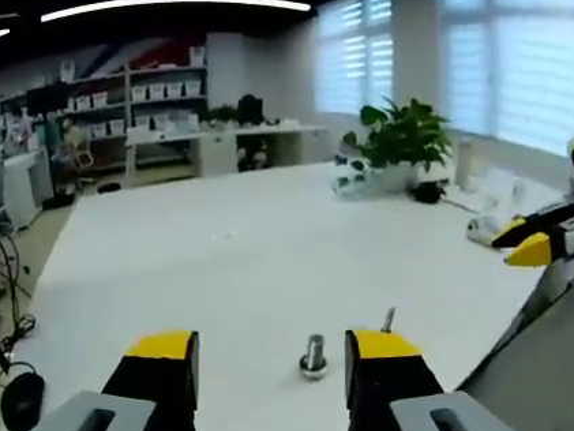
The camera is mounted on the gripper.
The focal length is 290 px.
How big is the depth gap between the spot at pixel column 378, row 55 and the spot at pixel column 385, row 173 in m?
approximately 1.98 m

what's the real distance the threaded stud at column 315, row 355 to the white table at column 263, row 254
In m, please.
approximately 0.34 m

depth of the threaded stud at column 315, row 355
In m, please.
approximately 0.32 m

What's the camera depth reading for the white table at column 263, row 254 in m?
approximately 0.64 m

